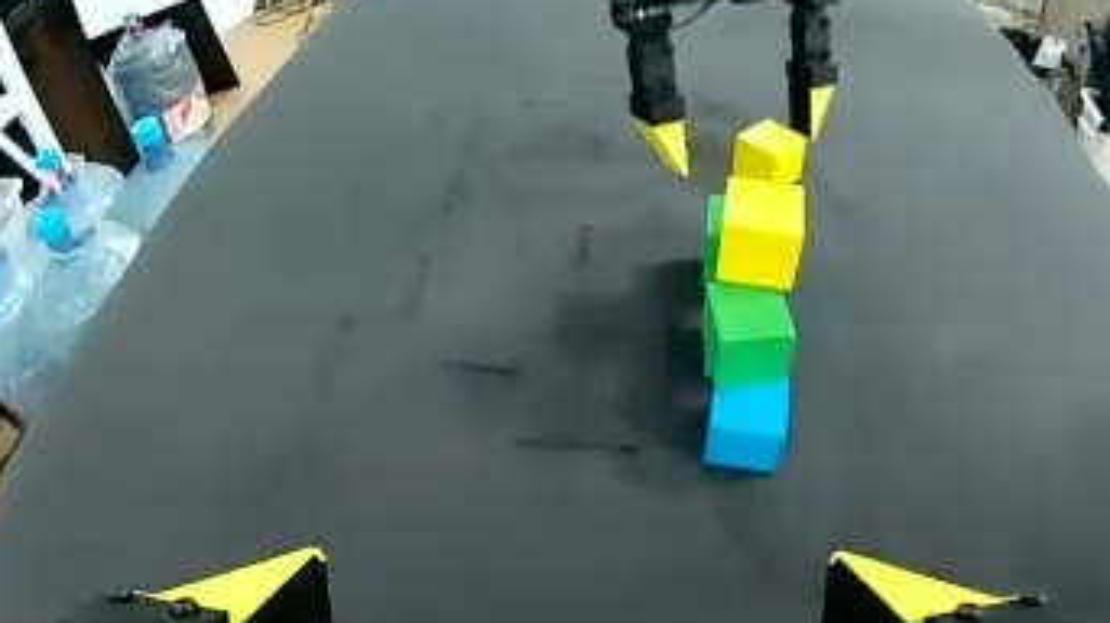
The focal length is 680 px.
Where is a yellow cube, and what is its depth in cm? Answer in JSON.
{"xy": [761, 215], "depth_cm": 24.3}
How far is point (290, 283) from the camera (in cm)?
36.2
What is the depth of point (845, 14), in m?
0.567
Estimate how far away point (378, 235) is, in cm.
38.5
